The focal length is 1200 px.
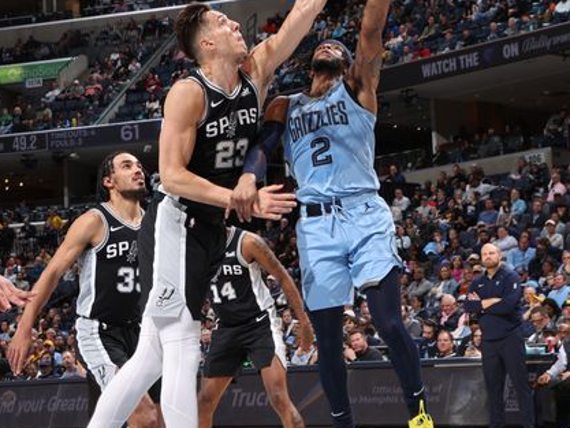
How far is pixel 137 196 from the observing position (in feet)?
26.2

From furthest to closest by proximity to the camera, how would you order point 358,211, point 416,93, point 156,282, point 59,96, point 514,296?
point 59,96 > point 416,93 > point 514,296 > point 358,211 > point 156,282

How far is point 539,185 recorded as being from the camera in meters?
24.1

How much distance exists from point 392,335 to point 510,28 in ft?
72.9

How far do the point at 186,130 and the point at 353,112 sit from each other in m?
1.76

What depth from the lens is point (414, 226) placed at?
24746 millimetres

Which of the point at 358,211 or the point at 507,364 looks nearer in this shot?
the point at 358,211

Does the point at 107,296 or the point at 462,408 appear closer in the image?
the point at 107,296

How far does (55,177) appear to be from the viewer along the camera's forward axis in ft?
142

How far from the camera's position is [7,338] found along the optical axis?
79.5ft

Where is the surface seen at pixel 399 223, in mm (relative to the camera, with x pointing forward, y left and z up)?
(25277, -2387, -196)

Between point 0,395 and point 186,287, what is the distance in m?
15.4

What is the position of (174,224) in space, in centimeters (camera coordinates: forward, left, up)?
(562, 52, -5)

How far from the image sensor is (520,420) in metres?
13.6

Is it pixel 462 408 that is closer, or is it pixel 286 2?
pixel 462 408

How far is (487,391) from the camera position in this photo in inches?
522

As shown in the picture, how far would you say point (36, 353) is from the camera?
70.4 feet

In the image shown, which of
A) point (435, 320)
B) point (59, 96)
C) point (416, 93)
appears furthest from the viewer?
point (59, 96)

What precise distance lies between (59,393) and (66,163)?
2208 centimetres

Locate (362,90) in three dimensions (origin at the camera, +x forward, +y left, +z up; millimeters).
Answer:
(7058, -455, 721)

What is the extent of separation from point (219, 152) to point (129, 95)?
106 ft

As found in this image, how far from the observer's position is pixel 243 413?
16856 mm

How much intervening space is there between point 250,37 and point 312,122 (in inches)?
1241
